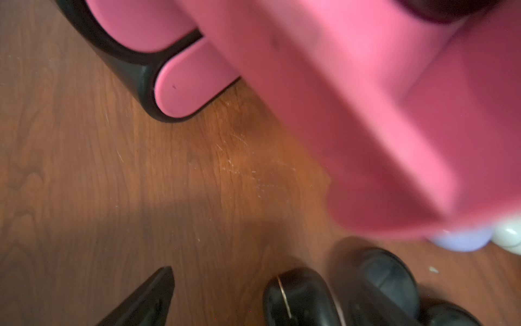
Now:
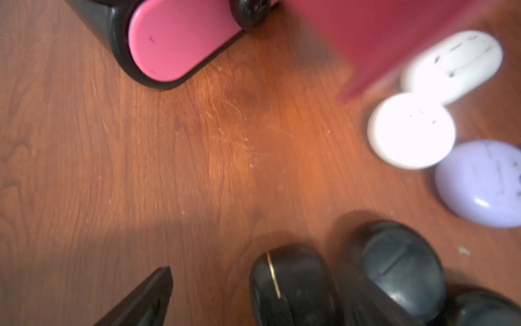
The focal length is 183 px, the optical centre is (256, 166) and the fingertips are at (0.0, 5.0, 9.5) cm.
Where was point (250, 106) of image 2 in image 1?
[256, 140]
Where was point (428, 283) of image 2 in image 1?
[406, 299]
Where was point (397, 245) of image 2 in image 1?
[382, 269]
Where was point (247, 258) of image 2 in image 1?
[258, 281]
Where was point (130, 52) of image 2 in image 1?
[154, 98]
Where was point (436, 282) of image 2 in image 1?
[413, 298]
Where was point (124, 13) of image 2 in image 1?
[153, 69]
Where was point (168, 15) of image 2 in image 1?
[190, 67]
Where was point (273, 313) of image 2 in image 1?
out of view
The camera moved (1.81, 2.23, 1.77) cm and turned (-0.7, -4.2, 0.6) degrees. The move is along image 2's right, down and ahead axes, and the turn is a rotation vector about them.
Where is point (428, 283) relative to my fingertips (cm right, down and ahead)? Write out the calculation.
In image 1: (406, 299)
Lens distortion: small, but non-square pixels can throw off triangulation
Estimated depth: about 9.6 cm
Right of the camera: about 9.0 cm
Down from the camera: about 5.7 cm
Offset = (right, down, depth) - fingertips = (9.0, 5.7, 9.6) - (0.0, 5.0, 9.5) = (9.0, 0.7, 0.1) cm
If I closed now, would that point be between the fingertips? no
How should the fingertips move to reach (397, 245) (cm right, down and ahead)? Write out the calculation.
In image 1: (382, 269)
Lens distortion: small, but non-square pixels can throw off triangulation
Estimated depth: about 10.1 cm
Right of the camera: about 7.8 cm
Down from the camera: about 4.1 cm
Offset = (right, down, depth) - fingertips = (7.8, 4.1, 10.1) - (0.0, 5.0, 9.5) = (7.8, -0.9, 0.6) cm
If I closed now, would that point be between the fingertips? no
